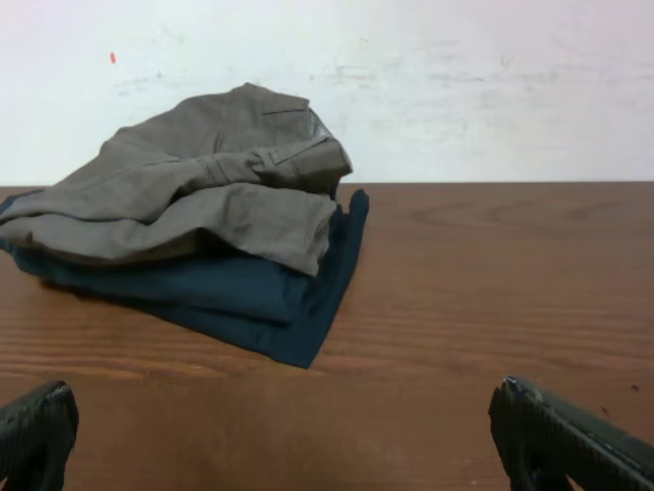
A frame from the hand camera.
Prompt: How much further along its pointing direction must the tool tip go to reach the level of the navy garment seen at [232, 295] (centimetres)?
Response: about 19.9 cm

Prompt: Check whether the navy garment lies right of the TCP.
Response: no

